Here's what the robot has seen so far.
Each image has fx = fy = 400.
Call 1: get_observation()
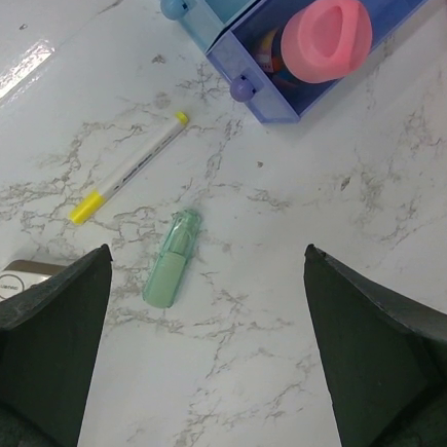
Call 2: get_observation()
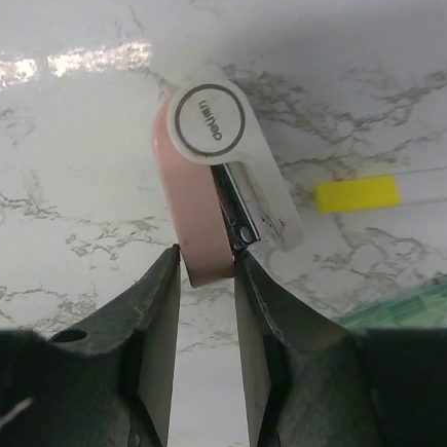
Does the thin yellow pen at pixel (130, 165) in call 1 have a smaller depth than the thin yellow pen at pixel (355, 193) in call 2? No.
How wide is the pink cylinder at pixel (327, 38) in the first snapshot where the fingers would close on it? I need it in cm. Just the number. 5.0
